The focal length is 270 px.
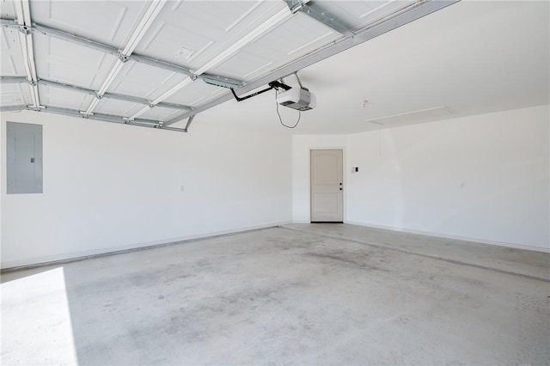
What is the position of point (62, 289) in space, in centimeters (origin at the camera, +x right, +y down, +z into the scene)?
(-246, 123, 311)

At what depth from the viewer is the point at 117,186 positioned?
470 centimetres

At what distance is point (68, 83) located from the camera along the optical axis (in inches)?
116

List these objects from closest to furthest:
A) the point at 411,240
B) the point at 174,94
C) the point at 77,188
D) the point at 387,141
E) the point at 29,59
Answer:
the point at 29,59, the point at 174,94, the point at 77,188, the point at 411,240, the point at 387,141

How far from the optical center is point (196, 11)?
174 centimetres

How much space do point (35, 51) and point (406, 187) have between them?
6.50 metres

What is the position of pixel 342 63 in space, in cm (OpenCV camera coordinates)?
(70, -125, 280)

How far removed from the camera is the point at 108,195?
4605 millimetres

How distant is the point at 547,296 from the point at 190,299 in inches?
149

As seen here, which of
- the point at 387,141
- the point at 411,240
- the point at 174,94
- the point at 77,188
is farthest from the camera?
the point at 387,141

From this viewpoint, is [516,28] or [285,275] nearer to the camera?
[516,28]

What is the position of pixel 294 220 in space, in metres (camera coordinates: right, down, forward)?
(0.54, 1.04, 7.53)

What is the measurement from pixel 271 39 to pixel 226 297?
2.51m

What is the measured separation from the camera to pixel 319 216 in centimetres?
751

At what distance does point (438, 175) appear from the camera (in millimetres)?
5684

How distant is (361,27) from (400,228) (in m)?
5.40

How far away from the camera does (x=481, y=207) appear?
5121mm

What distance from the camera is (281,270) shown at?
3.72 m

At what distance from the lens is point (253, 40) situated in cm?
208

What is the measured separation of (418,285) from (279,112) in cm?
342

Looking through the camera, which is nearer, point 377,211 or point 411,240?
point 411,240

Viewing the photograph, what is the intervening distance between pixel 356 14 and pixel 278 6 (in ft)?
1.79

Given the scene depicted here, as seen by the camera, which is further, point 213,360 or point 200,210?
point 200,210
